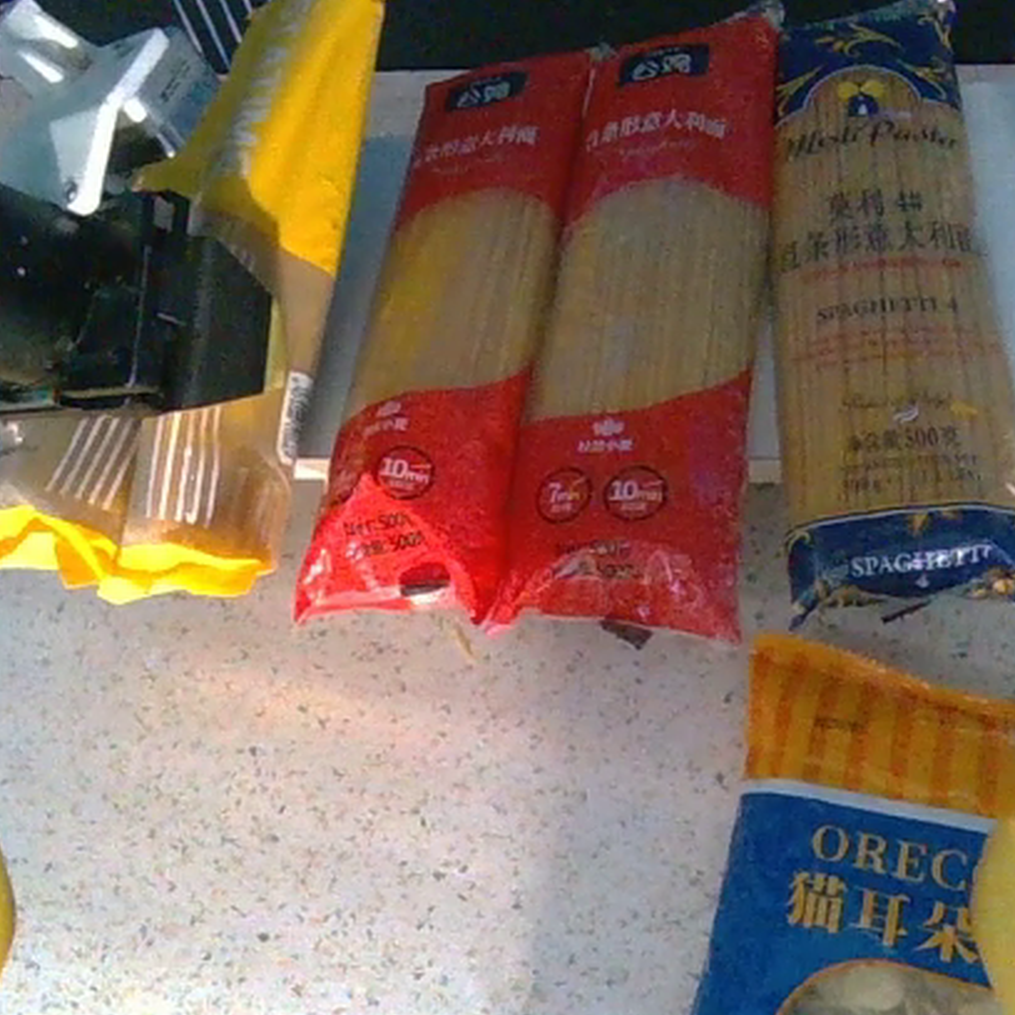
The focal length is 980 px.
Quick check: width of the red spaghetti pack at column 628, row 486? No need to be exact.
0.08 metres.
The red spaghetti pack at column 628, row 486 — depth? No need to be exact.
0.32 metres.
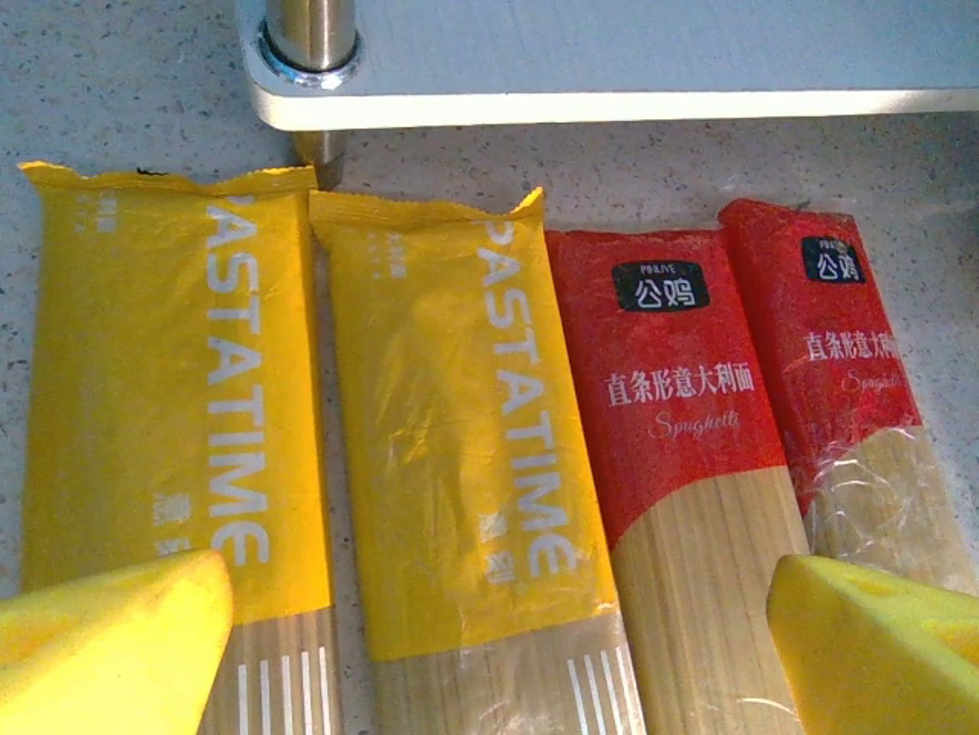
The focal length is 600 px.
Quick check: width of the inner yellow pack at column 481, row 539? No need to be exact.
0.08 metres.
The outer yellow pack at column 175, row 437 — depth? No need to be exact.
0.17 metres.
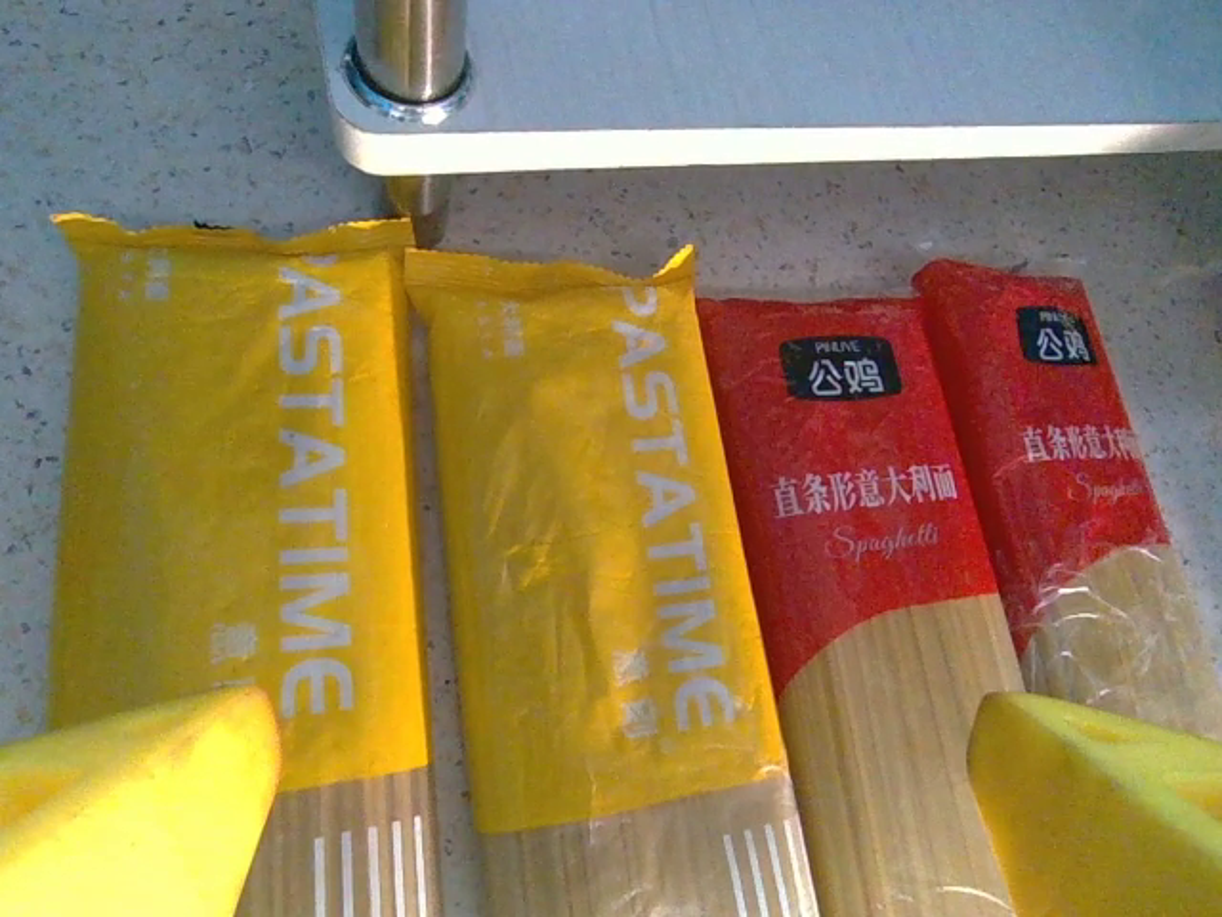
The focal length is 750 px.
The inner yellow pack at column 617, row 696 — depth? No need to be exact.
0.19 metres.
